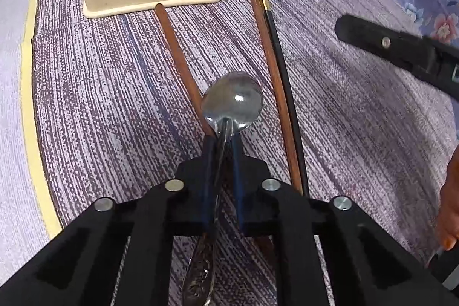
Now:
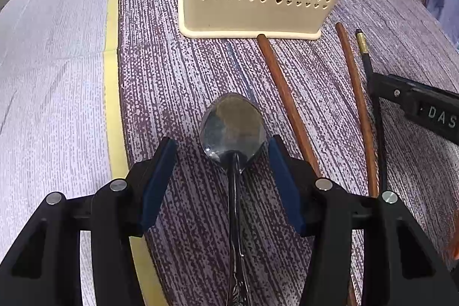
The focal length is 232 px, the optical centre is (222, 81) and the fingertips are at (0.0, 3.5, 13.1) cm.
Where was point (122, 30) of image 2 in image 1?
[38, 23]
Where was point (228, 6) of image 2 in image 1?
out of view
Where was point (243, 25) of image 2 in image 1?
out of view
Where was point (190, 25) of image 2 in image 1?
[91, 7]
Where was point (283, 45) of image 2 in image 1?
[179, 11]
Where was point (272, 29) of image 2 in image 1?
out of view
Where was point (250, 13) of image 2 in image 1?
out of view
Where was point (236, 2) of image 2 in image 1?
out of view
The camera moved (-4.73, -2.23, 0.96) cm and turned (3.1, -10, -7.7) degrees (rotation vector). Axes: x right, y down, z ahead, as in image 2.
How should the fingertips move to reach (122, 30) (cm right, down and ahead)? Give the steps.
In image 1: (38, 23)
Lens distortion: too large to triangulate
Depth by eye ≈ 17.7 cm
Right of the camera ≈ -8.3 cm
Down from the camera ≈ -4.3 cm
Offset = (right, down, depth) - fingertips = (-8.3, -4.3, 17.7) - (0.0, 3.5, 13.1) = (-8.3, -7.8, 4.6) cm
Would the fingertips close on that exact spot? no
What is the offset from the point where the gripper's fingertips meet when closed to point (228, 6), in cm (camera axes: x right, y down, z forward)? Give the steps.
In image 1: out of view, so can't triangulate
Depth by eye ≈ 16.4 cm
Right of the camera ≈ 0.5 cm
Down from the camera ≈ -5.5 cm
Offset = (right, down, depth) - fingertips = (0.5, -5.5, 16.4) - (0.0, 3.5, 13.1) = (0.5, -9.0, 3.3) cm
Would the fingertips close on that exact spot? no
